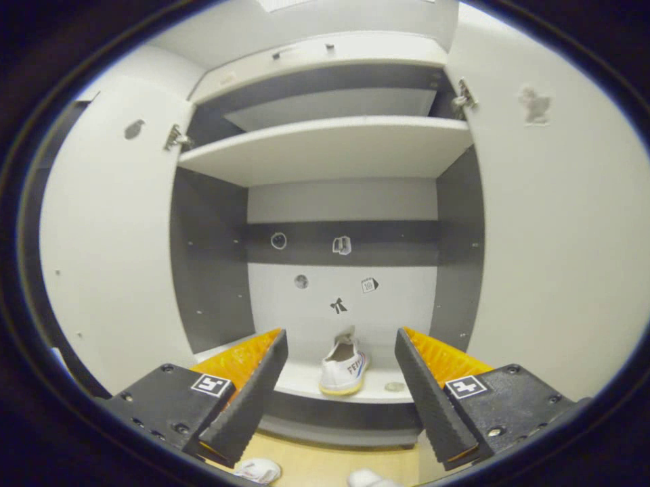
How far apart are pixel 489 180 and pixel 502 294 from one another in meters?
0.137

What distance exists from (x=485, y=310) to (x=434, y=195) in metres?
0.347

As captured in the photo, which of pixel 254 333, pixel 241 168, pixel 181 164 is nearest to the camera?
pixel 181 164

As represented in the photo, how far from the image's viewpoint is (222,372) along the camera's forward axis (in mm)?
83

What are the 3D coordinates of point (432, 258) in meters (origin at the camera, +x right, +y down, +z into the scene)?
(0.245, 0.039, 0.447)

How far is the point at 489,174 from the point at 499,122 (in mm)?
69

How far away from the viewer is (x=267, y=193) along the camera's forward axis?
1.811 feet

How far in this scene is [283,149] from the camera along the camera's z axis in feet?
1.054

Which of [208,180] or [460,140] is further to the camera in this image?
[208,180]

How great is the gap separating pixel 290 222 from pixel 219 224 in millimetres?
175

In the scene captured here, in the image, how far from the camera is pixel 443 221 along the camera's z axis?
15.71 inches

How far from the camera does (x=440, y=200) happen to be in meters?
0.418

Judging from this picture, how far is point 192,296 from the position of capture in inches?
14.06

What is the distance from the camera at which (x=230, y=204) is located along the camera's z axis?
49.7 centimetres

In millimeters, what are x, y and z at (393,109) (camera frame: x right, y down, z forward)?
(151, -359, 395)

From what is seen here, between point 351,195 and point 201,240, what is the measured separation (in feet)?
1.163

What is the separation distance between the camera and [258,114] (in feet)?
1.371

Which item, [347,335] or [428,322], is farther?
[428,322]

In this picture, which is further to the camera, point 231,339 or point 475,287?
point 231,339

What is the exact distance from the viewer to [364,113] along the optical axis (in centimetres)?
43.3

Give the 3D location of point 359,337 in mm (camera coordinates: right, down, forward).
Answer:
(83, 268, 494)

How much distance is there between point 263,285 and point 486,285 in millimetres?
514

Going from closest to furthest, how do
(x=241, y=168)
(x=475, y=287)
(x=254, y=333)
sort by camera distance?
(x=475, y=287) → (x=241, y=168) → (x=254, y=333)
